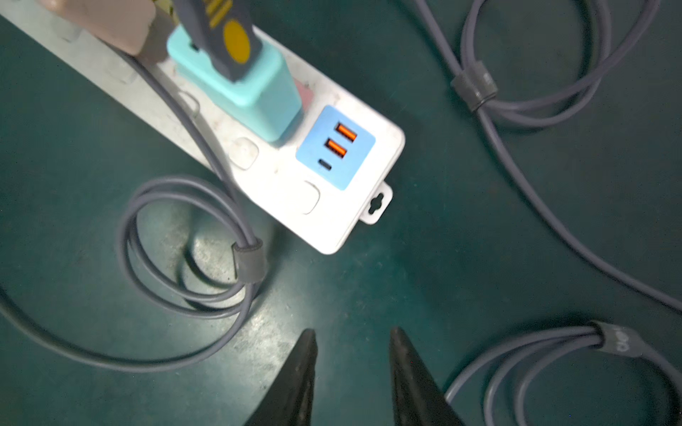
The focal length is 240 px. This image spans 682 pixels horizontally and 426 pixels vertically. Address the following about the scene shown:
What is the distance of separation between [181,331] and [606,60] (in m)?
0.313

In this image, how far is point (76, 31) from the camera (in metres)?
0.145

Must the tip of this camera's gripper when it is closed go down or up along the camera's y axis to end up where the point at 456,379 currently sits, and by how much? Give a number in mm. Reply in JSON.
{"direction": "down", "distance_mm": 54}

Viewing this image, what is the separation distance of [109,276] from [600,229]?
339 millimetres

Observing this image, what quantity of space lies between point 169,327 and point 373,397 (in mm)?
149

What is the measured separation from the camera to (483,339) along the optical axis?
0.159m

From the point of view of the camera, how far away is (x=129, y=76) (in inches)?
5.58

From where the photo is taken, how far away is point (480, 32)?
0.537 ft

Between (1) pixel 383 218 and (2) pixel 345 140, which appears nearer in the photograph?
(2) pixel 345 140

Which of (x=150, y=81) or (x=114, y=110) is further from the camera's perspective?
(x=114, y=110)

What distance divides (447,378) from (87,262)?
26.4 cm

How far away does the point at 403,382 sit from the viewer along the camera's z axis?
7.3 cm

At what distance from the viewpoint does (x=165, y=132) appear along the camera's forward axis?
0.459 ft

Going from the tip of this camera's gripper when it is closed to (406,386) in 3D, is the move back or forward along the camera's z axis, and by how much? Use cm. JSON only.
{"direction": "back", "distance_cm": 2.6}

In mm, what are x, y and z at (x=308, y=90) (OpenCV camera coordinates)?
(-23, -61, 132)

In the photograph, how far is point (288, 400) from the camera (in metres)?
0.062

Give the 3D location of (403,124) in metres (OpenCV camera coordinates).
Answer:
(0.037, -0.054, 0.164)

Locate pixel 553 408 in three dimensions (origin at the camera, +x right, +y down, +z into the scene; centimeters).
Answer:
(13.3, 12.3, 15.6)

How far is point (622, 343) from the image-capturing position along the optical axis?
14.6 centimetres

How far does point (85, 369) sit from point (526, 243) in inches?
12.53

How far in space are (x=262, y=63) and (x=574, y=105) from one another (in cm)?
18.8

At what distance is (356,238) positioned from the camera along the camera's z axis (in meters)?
0.164

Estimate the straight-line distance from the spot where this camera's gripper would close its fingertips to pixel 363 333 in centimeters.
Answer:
7.4

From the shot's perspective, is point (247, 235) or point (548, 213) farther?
point (548, 213)

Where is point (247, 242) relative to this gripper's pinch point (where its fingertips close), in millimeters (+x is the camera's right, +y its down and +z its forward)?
(-56, -33, 33)
